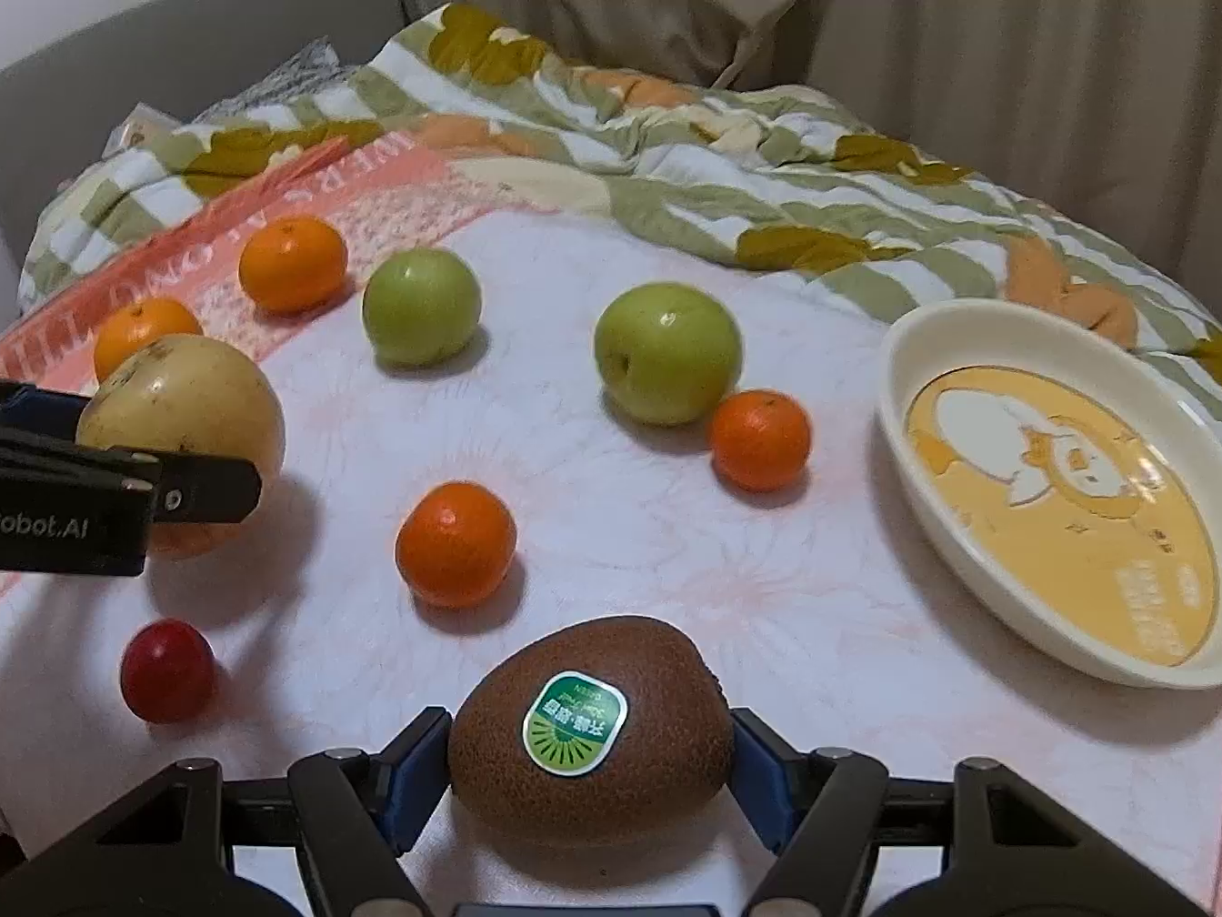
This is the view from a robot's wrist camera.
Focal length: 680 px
Q: To get the small red fruit at (166,667) more centred, should the arm rotate the camera a bit left?
A: yes
Q: If a cover slid in from the right edge of the image, would the small red fruit at (166,667) be hidden after or before the brown kiwi at (666,761)?
A: after
Q: If the two were slid sideways, each keeping its distance from the camera, until they overlapped in the picture, which of the small red fruit at (166,667) or the brown kiwi at (666,761) would be on top?
A: the brown kiwi
Q: Using a depth slice that isolates whichever of the small red fruit at (166,667) and the brown kiwi at (666,761) is nearer, would the slice exclude the brown kiwi at (666,761)?
A: no
